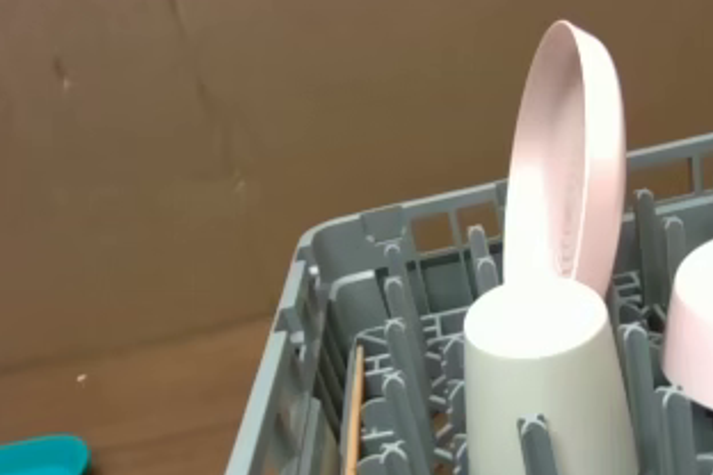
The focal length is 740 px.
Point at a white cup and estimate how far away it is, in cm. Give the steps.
Position in the image: (545, 371)
Edge pixels: (466, 407), (623, 395)
Span in pixels = sqrt((623 - 466)^2 + (407 - 395)^2) = 157 px
Physical span ≈ 6.2 cm
Distance from the camera = focal length * physical span / span in pixels = 740 * 6.2 / 157 = 29.2 cm
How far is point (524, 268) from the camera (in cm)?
44.7
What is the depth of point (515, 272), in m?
0.45
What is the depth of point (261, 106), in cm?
56.9
